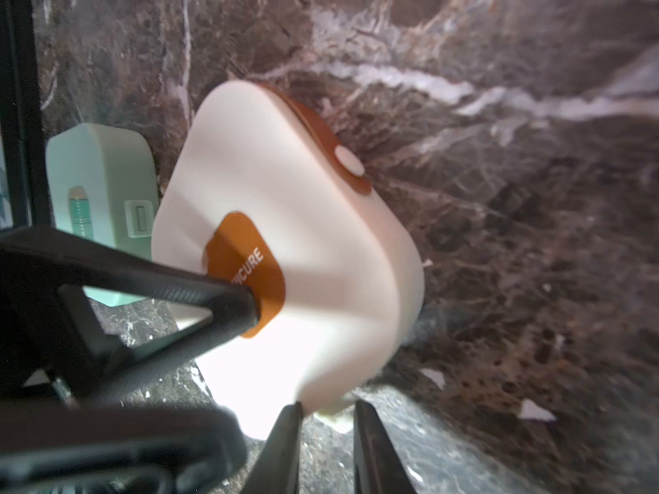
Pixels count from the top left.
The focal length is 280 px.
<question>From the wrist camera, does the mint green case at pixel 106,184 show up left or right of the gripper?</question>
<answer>left</answer>
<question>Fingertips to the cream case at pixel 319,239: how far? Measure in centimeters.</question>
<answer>5.6 cm</answer>
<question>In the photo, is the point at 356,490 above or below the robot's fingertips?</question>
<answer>below</answer>
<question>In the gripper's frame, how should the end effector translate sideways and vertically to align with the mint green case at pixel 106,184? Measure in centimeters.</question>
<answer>12.6 cm left and 5.0 cm up</answer>
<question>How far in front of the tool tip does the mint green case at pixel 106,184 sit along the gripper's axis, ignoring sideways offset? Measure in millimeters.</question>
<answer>93 mm</answer>
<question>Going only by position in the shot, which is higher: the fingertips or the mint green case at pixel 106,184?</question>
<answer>the mint green case at pixel 106,184</answer>
